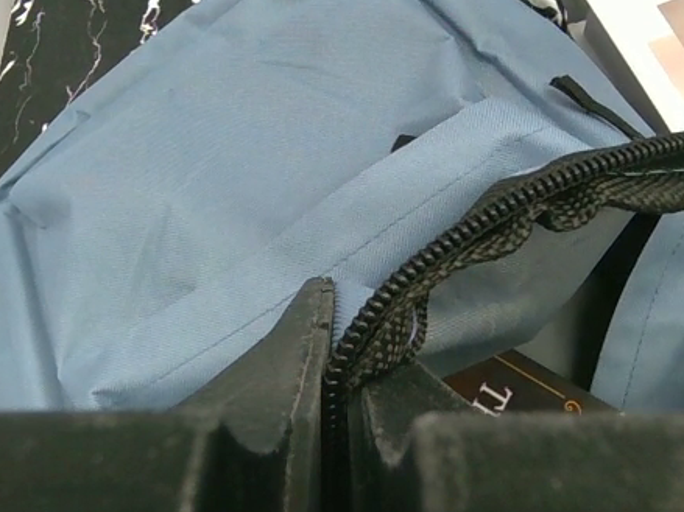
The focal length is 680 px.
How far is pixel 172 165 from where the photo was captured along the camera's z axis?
384 mm

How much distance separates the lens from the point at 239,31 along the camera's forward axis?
1.333ft

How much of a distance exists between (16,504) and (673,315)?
12.24 inches

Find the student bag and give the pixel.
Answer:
(195,181)

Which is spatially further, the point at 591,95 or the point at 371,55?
the point at 371,55

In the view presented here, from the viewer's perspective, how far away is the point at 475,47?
356 millimetres

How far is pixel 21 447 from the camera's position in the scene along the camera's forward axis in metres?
0.033

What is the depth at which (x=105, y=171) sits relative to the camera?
39.1 centimetres

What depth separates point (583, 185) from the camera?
0.379ft

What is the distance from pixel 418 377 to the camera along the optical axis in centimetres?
9.3

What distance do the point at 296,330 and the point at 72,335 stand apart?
10.69 inches

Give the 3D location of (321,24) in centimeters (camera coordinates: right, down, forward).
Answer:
(-1.2, -13.8, 39.4)

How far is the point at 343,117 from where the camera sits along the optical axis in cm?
37.0

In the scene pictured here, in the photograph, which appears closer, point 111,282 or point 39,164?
point 111,282

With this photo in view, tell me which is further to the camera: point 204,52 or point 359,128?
point 204,52

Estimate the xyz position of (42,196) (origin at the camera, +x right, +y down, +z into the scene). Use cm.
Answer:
(-17.3, -3.5, 38.9)

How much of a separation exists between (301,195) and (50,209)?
0.149 metres
